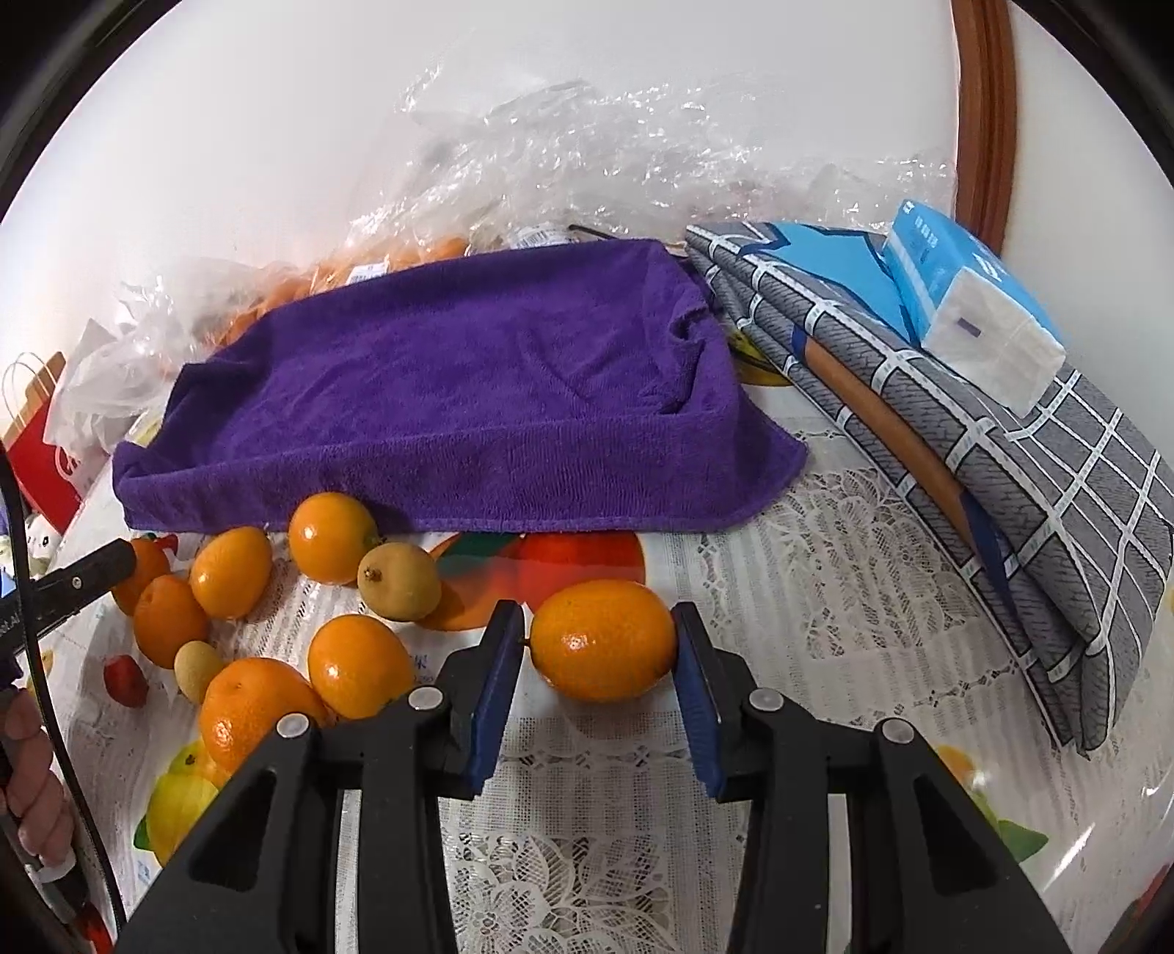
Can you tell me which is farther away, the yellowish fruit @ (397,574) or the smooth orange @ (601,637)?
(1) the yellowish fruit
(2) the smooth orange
(1)
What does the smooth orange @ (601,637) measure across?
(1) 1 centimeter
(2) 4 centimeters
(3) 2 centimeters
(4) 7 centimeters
(2)
